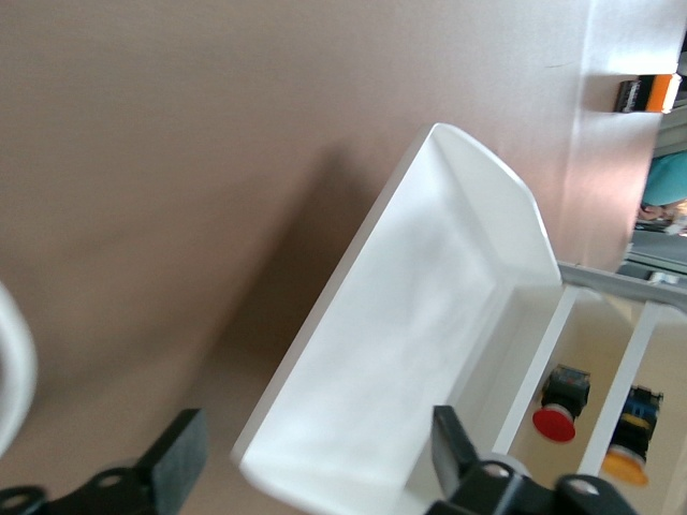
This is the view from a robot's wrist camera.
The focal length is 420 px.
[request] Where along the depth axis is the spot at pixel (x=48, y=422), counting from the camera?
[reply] Its depth is about 9.2 inches.
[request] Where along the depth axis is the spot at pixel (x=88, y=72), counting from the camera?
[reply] Its depth is about 8.1 inches.
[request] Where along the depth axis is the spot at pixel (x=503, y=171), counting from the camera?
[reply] Its depth is about 12.8 inches.
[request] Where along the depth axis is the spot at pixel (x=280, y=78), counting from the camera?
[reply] Its depth is about 11.1 inches.
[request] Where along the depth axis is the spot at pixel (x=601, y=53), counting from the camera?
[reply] Its depth is about 28.4 inches.
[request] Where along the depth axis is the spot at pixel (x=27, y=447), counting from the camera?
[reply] Its depth is about 9.1 inches.
